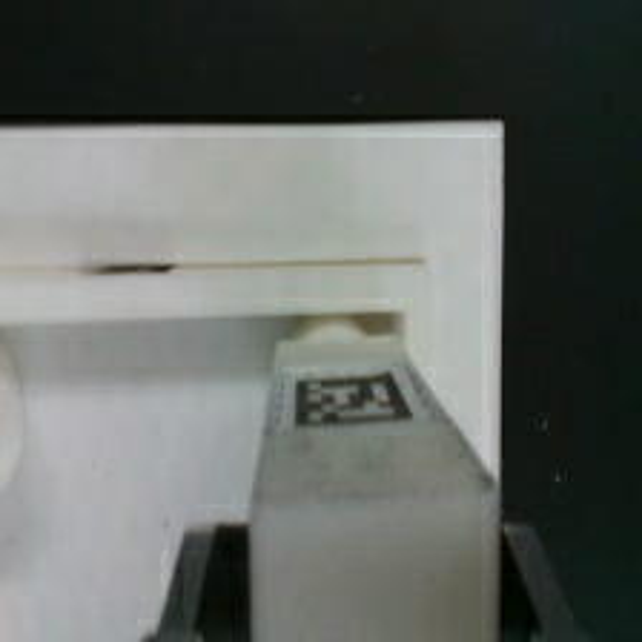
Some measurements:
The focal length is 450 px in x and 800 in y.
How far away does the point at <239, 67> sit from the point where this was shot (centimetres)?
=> around 14.7 cm
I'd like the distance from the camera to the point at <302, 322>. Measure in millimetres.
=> around 127 mm
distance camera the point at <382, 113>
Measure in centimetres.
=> around 14.9 cm
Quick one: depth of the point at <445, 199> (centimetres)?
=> around 12.3 cm
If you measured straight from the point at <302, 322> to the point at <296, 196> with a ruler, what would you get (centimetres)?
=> around 2.0 cm
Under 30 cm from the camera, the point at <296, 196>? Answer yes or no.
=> yes
